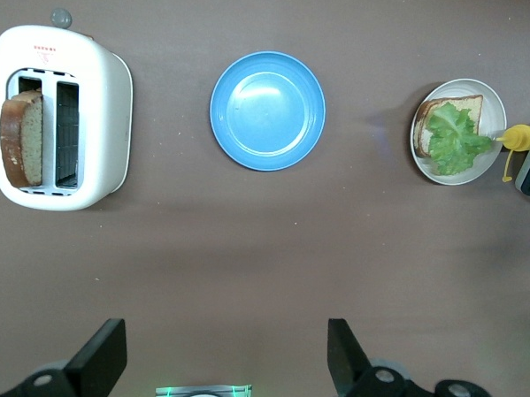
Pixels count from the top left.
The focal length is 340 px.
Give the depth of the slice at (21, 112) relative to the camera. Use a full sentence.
Relative to the camera, the slice at (21, 112) sits at a depth of 36cm.
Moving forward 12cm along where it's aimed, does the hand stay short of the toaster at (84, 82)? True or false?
True.
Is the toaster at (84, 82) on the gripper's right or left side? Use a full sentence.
Horizontally, the toaster at (84, 82) is offset from the gripper to the left.
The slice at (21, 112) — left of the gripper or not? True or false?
True.
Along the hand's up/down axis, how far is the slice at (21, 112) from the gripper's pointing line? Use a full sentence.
According to the wrist camera, the slice at (21, 112) sits relative to the claw's center line at 13cm up.
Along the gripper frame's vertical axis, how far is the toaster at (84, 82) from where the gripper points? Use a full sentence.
In the eye-in-hand camera, the up/down gap between the gripper's aim and the toaster at (84, 82) is 18cm up.
